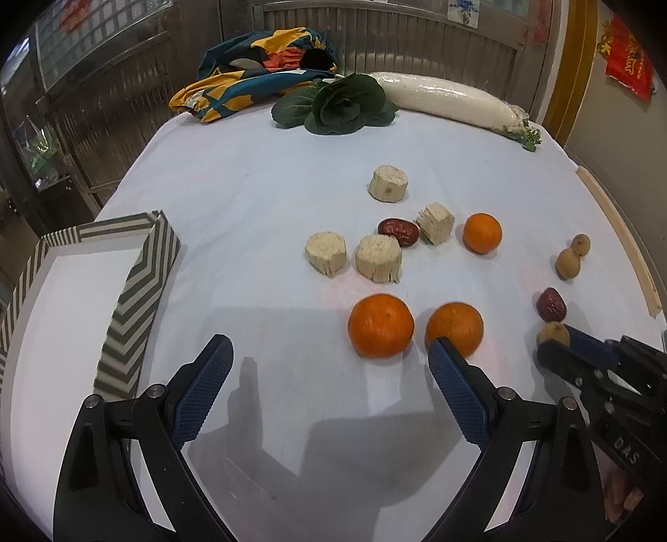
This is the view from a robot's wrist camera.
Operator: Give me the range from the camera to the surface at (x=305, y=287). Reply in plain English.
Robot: The camera is separated from the surface at (x=305, y=287) by 16.1 centimetres.
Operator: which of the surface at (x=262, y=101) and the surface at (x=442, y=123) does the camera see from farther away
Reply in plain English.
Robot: Of the surface at (x=262, y=101) and the surface at (x=442, y=123), the one farther from the camera is the surface at (x=262, y=101).
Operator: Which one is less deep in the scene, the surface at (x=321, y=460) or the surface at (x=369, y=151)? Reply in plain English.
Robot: Comparing the surface at (x=321, y=460) and the surface at (x=369, y=151), the smaller distance from the camera belongs to the surface at (x=321, y=460).
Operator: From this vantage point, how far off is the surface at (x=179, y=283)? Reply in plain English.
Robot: From the viewpoint of this photo, the surface at (x=179, y=283) is 16.2 centimetres away.
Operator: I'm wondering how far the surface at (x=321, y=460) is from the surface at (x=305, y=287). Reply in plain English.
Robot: As the crow flies, the surface at (x=305, y=287) to the surface at (x=321, y=460) is 10.2 centimetres.
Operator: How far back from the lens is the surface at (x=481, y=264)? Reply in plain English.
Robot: Relative to the camera, the surface at (x=481, y=264) sits at a depth of 17.1 centimetres.
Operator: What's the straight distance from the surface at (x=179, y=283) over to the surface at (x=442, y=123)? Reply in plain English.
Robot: The distance from the surface at (x=179, y=283) to the surface at (x=442, y=123) is 41.0 centimetres.
